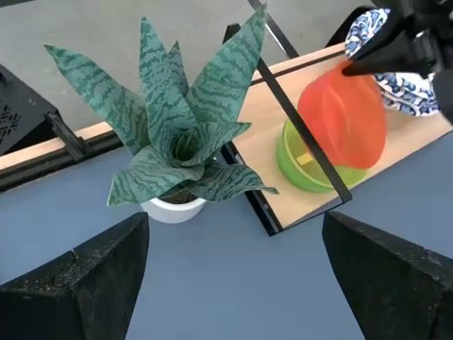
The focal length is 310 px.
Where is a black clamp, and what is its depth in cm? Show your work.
Location: (77, 146)
Edges: (50, 112), (85, 157)
Span in the image = √((85 − 50)² + (157 − 112)²) = 57 px
True span ≈ 7.2 cm
Depth = focal length × true span / span in the image = 310 × 7.2 / 57 = 39.2 cm
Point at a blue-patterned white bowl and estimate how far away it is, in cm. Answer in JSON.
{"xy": [407, 90], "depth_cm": 43.4}
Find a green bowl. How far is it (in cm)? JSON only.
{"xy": [306, 175], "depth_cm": 36.9}
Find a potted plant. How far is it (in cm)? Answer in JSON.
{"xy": [174, 123], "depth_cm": 27.1}
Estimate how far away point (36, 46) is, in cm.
146.2
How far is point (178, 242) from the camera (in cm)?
39.9
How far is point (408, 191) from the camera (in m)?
0.516
